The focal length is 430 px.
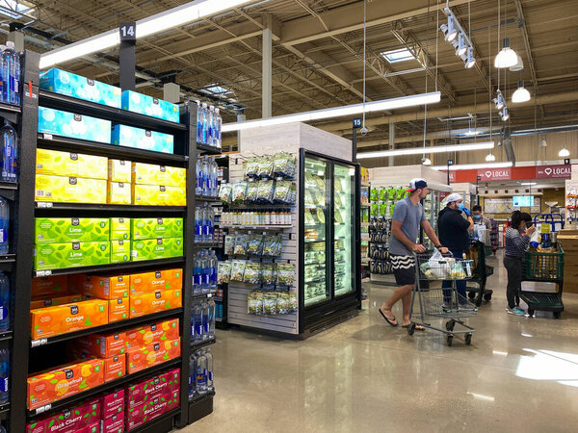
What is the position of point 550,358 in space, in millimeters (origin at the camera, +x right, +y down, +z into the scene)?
(2788, 1515, 4629)

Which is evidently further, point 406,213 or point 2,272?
point 406,213

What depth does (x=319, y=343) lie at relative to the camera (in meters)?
5.20

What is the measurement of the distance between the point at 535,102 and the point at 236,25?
10.7m

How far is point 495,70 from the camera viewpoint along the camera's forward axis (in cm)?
1346

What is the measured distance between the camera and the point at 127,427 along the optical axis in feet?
9.35

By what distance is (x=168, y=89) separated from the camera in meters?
11.9

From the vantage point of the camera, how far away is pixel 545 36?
1094 cm

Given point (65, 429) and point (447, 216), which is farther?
point (447, 216)

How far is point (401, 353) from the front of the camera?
4.79 m

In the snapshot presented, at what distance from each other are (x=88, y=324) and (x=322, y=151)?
3896mm

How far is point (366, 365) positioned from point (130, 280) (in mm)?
2622

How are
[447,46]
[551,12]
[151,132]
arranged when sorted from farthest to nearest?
[447,46] → [551,12] → [151,132]

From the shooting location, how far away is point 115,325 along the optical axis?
280 cm

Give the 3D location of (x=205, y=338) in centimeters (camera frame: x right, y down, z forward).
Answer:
(-67, 97, 347)

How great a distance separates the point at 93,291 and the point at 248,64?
11.2 m

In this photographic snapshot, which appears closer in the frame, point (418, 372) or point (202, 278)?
point (202, 278)

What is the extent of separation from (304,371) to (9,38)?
9584 millimetres

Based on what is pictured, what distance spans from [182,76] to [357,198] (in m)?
9.87

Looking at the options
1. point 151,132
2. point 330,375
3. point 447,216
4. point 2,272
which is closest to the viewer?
point 2,272

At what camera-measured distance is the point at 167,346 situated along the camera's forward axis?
312 cm

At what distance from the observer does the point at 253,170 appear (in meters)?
5.36

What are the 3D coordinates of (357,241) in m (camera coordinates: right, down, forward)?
(1.06, 0.38, 6.69)
